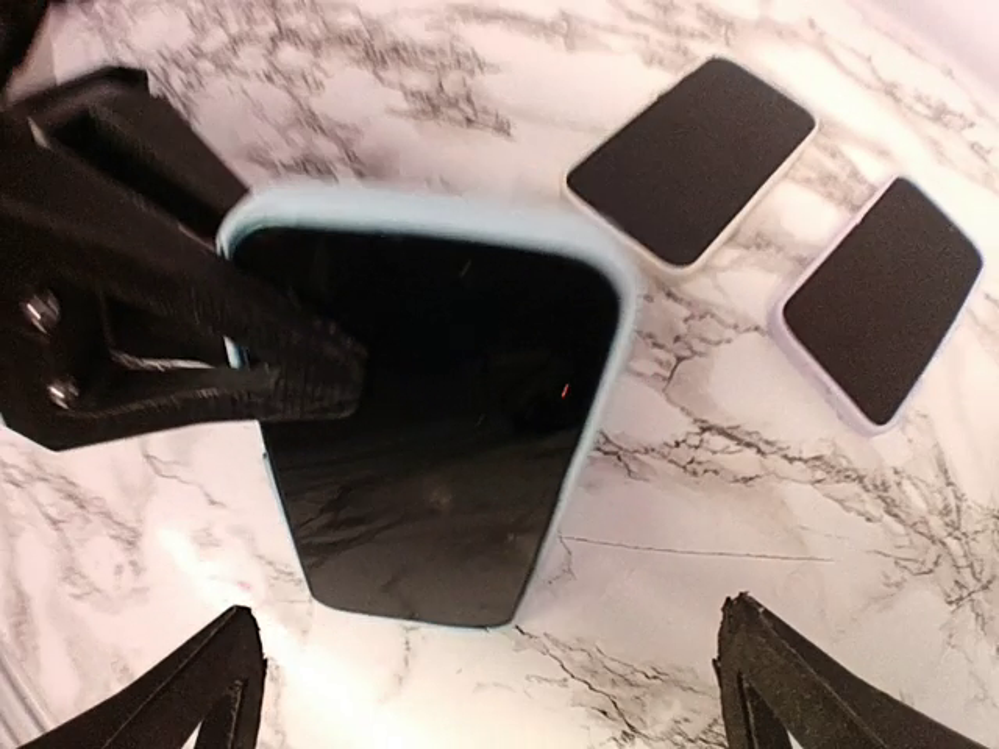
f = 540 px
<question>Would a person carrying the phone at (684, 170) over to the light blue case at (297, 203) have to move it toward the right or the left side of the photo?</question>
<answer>left</answer>
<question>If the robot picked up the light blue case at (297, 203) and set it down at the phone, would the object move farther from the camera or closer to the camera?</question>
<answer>farther</answer>
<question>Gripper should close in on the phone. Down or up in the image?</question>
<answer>up</answer>
